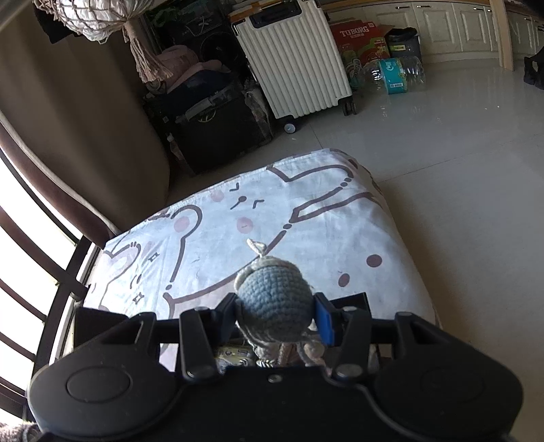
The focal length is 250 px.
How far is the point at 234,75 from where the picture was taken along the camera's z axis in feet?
3.10

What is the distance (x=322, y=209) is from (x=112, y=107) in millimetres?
938

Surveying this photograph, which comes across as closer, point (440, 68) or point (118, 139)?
point (118, 139)

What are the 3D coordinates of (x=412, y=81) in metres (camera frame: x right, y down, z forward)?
(0.600, -0.688, 0.851)

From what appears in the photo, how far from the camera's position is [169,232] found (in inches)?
20.37

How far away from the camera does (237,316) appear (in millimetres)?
124

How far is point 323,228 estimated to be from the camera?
35.7 cm

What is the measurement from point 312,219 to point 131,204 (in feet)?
2.21

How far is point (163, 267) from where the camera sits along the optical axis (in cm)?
44.6

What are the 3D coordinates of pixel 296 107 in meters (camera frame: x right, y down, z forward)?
(0.077, -0.519, 0.934)

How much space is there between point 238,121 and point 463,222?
0.84 m

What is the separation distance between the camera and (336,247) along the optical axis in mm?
326

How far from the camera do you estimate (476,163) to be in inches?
20.37

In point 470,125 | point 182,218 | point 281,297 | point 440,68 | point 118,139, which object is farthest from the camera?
point 440,68

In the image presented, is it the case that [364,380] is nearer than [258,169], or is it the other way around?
[364,380]

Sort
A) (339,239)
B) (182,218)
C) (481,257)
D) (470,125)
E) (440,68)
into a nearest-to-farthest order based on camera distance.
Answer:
(339,239) → (481,257) → (182,218) → (470,125) → (440,68)

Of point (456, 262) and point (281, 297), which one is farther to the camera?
point (456, 262)

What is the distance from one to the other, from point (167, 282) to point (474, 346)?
0.54 m

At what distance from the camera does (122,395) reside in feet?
0.13

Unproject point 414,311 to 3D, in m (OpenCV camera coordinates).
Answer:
(0.149, 0.082, 0.237)

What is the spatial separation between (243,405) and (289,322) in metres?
0.07

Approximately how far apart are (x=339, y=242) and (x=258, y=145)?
2.587ft

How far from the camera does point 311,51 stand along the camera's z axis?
29.60 inches
